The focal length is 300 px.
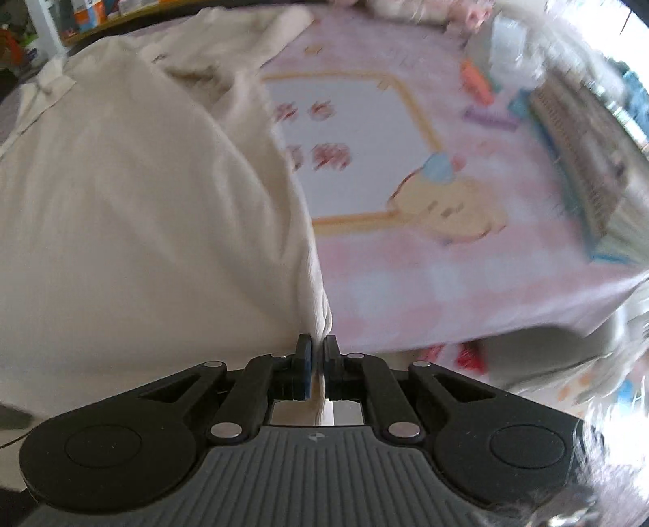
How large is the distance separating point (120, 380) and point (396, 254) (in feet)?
0.64

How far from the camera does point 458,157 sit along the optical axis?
0.25 m

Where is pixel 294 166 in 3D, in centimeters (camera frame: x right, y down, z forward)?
(-1.5, -8.3, 23.3)

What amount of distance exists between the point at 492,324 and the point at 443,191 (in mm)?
116

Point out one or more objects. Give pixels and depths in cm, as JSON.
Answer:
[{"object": "printed play mat", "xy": [365, 134], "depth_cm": 25.3}]

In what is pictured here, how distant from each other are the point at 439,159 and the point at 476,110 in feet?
0.42

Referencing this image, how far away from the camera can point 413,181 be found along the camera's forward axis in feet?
0.77

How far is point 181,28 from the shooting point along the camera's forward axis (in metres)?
0.34

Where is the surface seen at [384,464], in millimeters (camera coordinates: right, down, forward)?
(13, 36, 46)

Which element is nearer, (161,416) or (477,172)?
(161,416)

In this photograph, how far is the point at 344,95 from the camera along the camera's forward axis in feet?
0.91

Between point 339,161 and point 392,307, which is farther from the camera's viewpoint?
point 339,161

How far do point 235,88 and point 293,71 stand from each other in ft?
0.36

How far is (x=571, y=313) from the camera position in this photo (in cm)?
20.2

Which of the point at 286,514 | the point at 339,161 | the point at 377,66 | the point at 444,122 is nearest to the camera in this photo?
the point at 286,514

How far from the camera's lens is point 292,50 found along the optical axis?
1.038 ft

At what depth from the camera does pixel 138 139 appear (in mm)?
201

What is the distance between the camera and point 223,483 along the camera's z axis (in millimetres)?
41
